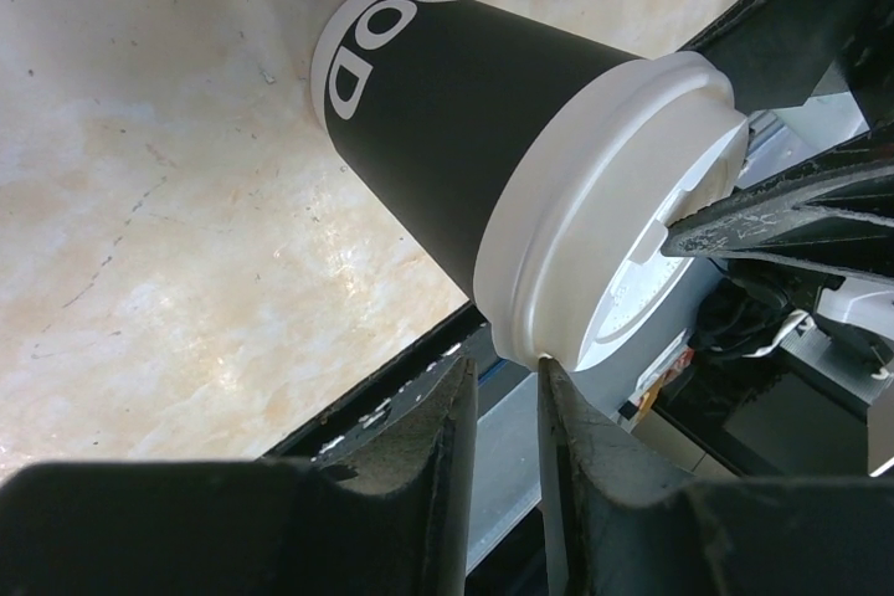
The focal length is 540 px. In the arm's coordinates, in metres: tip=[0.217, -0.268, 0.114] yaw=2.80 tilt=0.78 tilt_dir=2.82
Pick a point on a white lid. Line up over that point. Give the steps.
White lid: pixel (632, 160)
Going straight down, the gripper lands at: (304, 198)
Offset right in the image ≈ 0.028 m
Offset up in the image ≈ 0.060 m
Image right, in the arm's axes = (cos(yaw), sin(yaw)) = (cos(2.80), sin(2.80)) = (-0.942, 0.335)
Image up, in the arm's axes = (-sin(yaw), cos(yaw)) = (-0.335, -0.942)
Move = offset right × image right + offset up × image up = 0.028 × (-0.942, 0.335) + 0.060 × (-0.335, -0.942) = (-0.046, -0.047) m
Goal = tip + move = (0.217, -0.268) + (-0.046, -0.047) = (0.171, -0.315) m
Distance to move = √((-0.046)² + (-0.047)²) = 0.066 m
Lined up before the move (within 0.02 m)? 0.066 ≥ 0.02, so no
